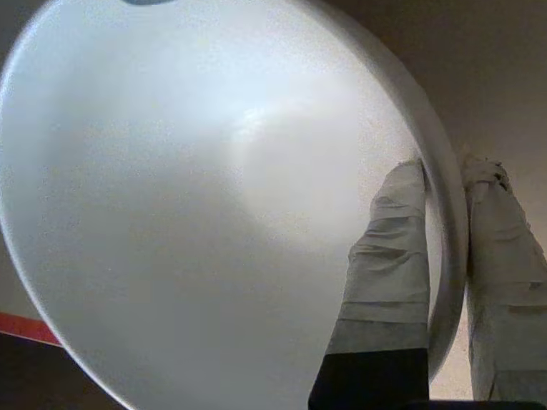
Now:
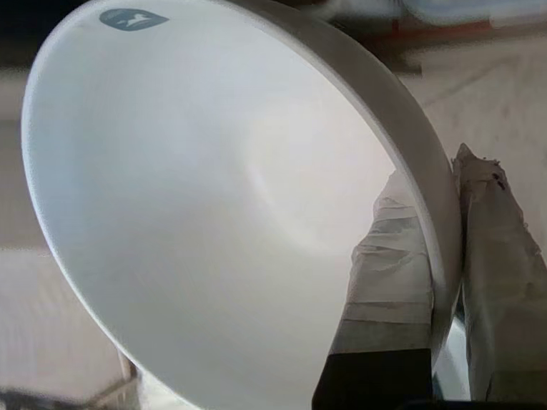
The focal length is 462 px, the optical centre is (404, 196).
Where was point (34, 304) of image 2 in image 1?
out of view
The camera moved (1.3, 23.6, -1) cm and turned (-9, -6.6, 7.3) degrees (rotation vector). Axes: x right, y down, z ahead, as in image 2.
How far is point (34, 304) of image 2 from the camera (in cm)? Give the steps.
Same point in image 1: out of view, so can't triangulate
Estimated depth ≈ 101.3 cm
